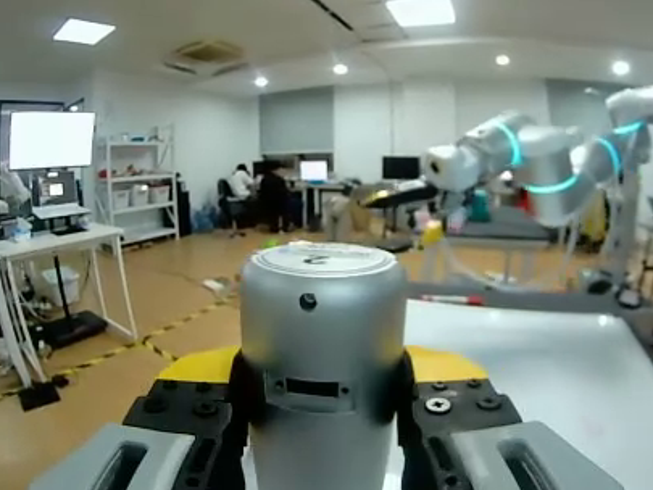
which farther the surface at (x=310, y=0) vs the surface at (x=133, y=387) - the surface at (x=310, y=0)
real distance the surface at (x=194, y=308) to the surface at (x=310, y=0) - 2.85m
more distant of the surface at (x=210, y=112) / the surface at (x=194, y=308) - the surface at (x=210, y=112)
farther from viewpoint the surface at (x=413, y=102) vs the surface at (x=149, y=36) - the surface at (x=413, y=102)
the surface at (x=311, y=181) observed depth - 5.15m
